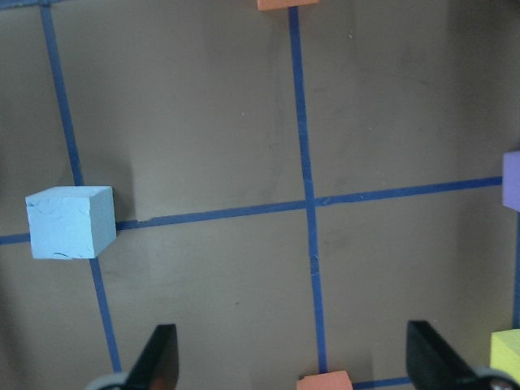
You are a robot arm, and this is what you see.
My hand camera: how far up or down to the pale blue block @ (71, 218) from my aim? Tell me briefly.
Looks like 1.4 cm up.
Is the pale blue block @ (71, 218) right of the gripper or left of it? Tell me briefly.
Left, that's it.
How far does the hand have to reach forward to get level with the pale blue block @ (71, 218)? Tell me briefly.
Approx. 19.4 cm.
